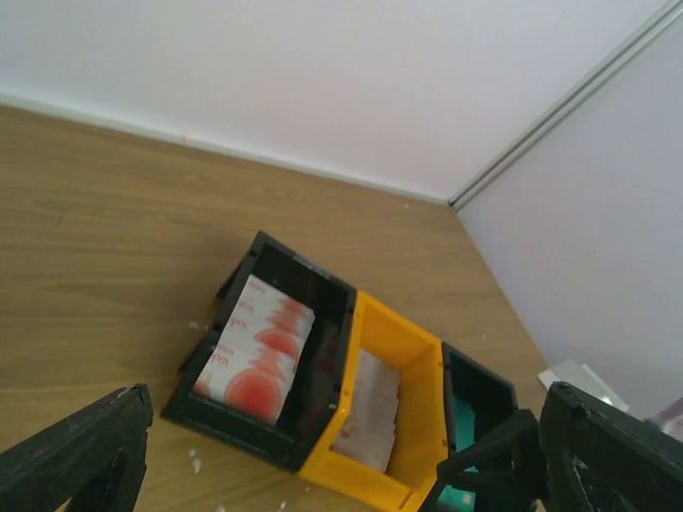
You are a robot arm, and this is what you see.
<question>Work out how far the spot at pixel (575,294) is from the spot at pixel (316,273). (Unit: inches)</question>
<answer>23.1</answer>
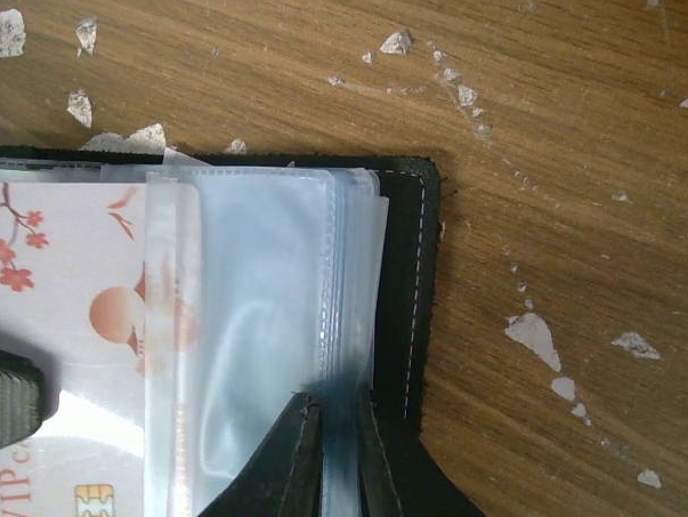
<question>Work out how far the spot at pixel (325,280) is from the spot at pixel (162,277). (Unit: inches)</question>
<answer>1.4</answer>
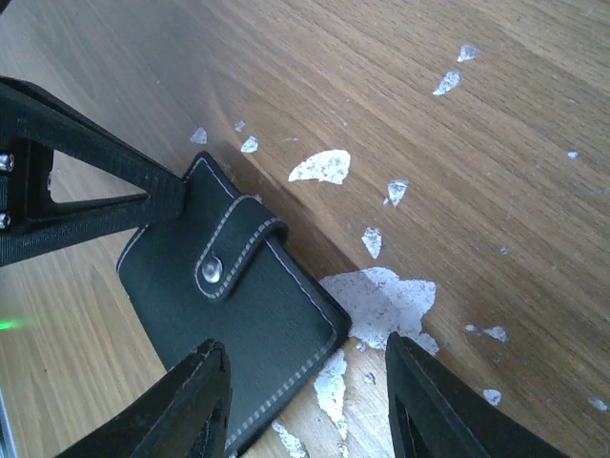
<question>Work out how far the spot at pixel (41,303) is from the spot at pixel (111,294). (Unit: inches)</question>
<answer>3.1</answer>
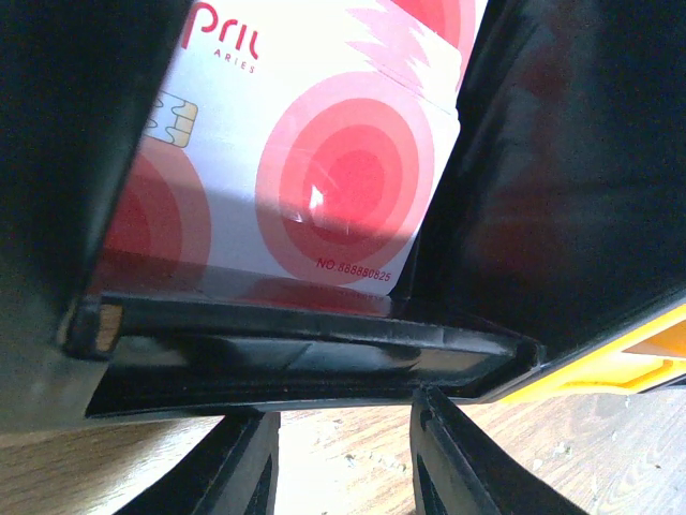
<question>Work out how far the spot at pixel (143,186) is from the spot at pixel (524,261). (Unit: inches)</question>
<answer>3.8</answer>
